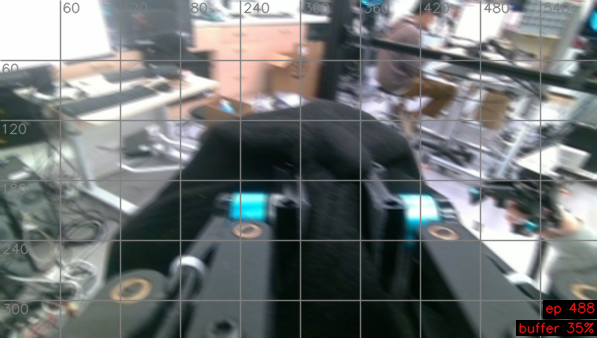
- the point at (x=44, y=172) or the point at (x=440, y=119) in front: point at (x=44, y=172)
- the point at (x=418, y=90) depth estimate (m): 2.6
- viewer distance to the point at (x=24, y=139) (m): 2.2
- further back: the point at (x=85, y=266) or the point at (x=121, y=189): point at (x=121, y=189)
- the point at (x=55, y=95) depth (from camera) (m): 1.4
